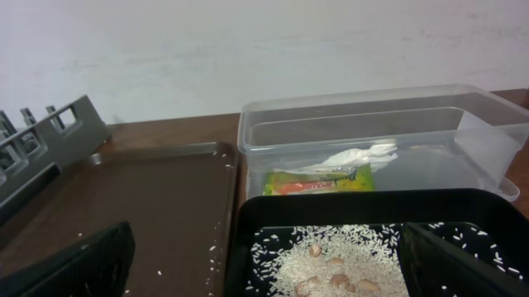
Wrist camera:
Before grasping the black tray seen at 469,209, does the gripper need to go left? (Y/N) N
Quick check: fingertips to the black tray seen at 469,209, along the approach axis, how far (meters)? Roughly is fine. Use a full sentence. Only counting the approach direction, the black tray seen at 469,209 is forward of the fingertip plane by 0.16 m.
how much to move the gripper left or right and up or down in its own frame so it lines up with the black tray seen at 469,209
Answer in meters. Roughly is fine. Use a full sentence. The sideways and vertical offset from the gripper's axis to the black tray seen at 469,209 is 0.22 m right and 0.10 m down.
